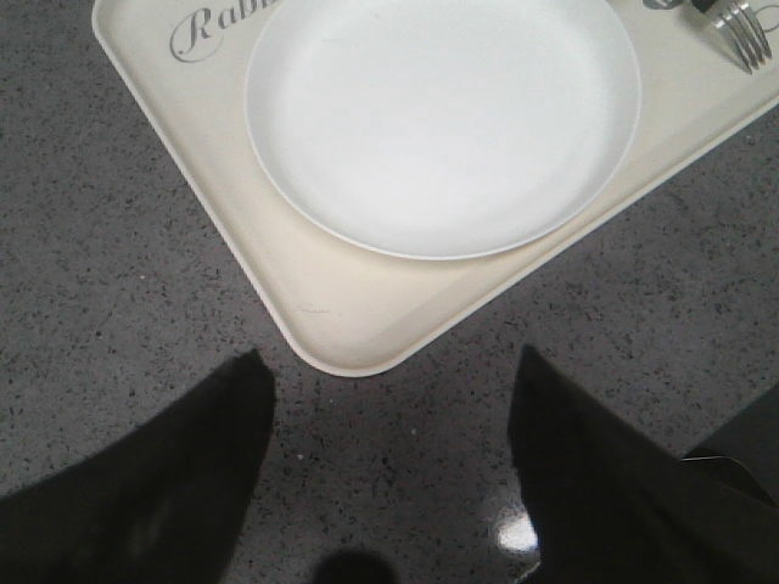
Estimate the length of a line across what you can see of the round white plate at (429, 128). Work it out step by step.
Real size ≈ 17.6 cm
Opposite edges: (248, 129), (633, 129)
Size in the image = 633 - 248 = 385 px
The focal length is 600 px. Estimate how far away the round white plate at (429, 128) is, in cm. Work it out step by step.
Distance = focal length · real size / size in the image = 600 · 17.6 / 385 = 27.4 cm
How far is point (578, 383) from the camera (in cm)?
24.4
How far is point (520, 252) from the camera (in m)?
0.266
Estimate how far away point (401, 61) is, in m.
0.308
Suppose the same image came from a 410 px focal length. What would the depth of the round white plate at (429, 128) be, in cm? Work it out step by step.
Distance = focal length · real size / size in the image = 410 · 17.6 / 385 = 18.7 cm
